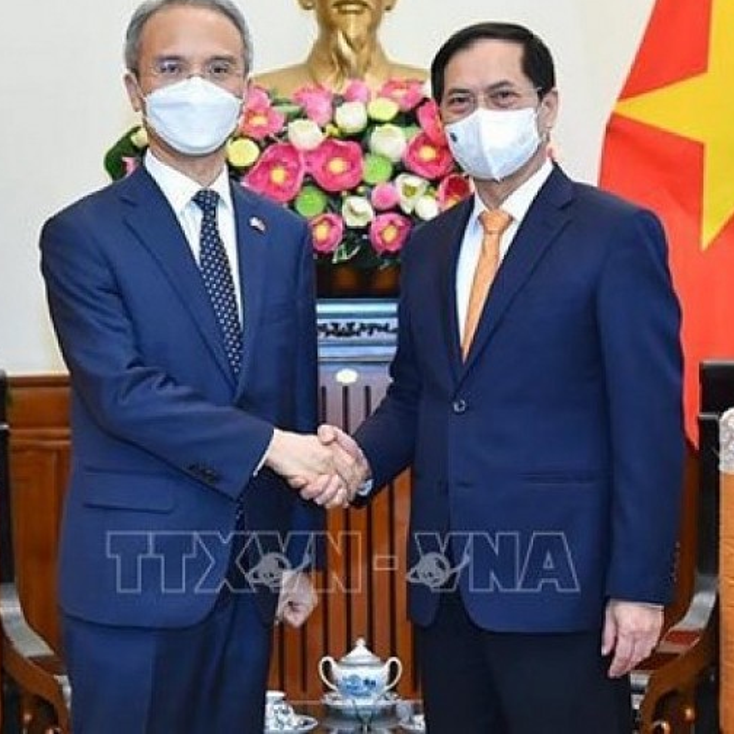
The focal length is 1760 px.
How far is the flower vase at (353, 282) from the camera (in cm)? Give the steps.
Endpoints: (316, 280), (399, 280)
True size ≈ 13.7 cm
Size in the image = 399 - 316 = 83 px
Distance = focal length · true size / size in the image = 1760 · 13.7 / 83 = 290.5 cm
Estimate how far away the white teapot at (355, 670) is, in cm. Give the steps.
Endpoints: (317, 670), (402, 670)
True size ≈ 12.2 cm
Size in the image = 402 - 317 = 85 px
Distance = focal length · true size / size in the image = 1760 · 12.2 / 85 = 252.6 cm
